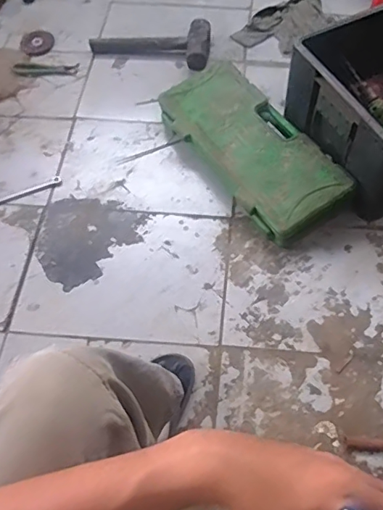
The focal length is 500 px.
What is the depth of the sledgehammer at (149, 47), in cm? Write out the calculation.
Edges: (88, 44), (210, 44)
True size across the line of sight: about 32.4 cm
Size in pixels = 210 - 88 = 122 px
Depth = focal length * true size / size in pixels = 500 * 32.4 / 122 = 132.8 cm
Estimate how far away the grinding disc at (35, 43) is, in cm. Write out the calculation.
Edges: (20, 43), (54, 43)
True size across the line of sight: about 9.5 cm
Size in pixels = 54 - 20 = 34 px
Depth = focal length * true size / size in pixels = 500 * 9.5 / 34 = 139.7 cm
